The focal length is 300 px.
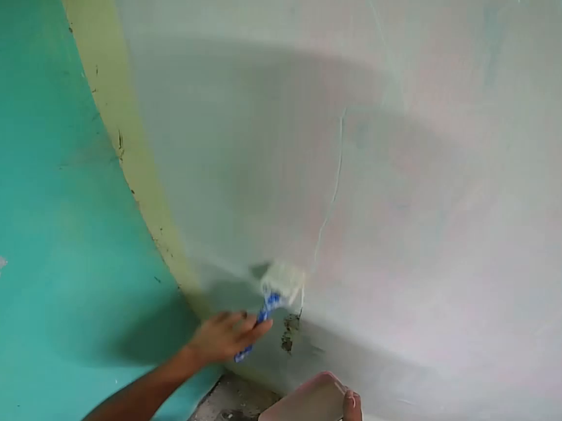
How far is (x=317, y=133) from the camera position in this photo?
12.36 inches

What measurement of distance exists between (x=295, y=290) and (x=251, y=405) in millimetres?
1239

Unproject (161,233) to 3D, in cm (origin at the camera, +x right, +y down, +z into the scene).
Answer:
(-26.5, 4.9, 63.3)

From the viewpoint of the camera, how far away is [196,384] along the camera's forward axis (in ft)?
4.05

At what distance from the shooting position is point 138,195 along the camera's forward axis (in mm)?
572

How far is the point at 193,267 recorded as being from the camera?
697 mm

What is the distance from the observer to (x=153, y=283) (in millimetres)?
699

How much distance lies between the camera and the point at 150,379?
15.76 inches

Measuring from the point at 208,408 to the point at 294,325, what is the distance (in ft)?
3.53

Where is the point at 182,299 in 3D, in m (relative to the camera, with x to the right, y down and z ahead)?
(-0.303, 0.275, 0.867)

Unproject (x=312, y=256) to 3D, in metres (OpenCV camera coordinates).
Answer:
(0.049, 0.069, 0.458)

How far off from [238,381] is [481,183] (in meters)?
1.55

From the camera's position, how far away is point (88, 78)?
0.37m

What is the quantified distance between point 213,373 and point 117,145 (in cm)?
134.3

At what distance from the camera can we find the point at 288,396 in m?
0.52

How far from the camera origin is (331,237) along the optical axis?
41.6 centimetres
